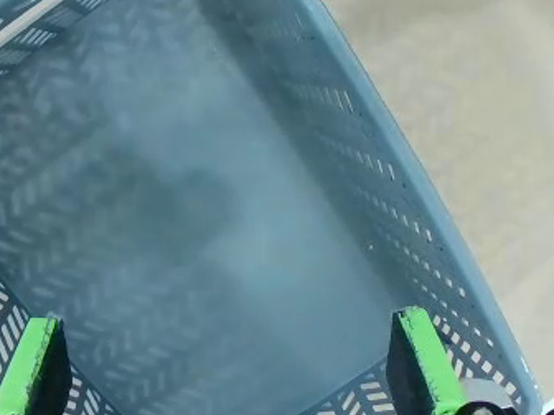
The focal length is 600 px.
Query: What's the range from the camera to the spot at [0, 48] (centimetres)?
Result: Its depth is about 23.6 cm.
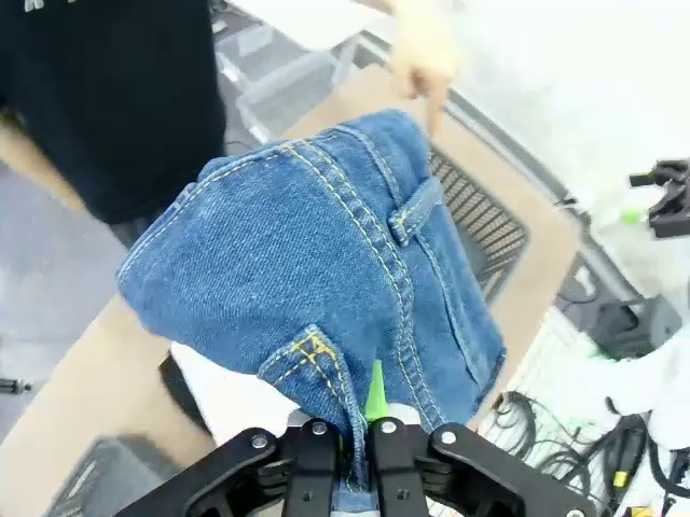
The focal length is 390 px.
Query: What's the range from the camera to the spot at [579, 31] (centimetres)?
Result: Its depth is about 115.1 cm.
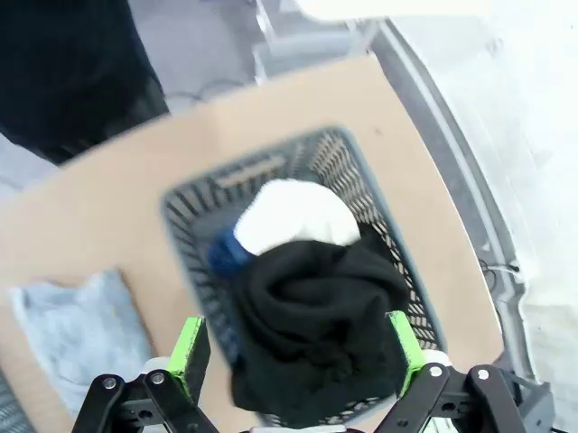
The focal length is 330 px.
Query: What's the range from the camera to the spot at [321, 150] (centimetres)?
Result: Its depth is about 40.3 cm.
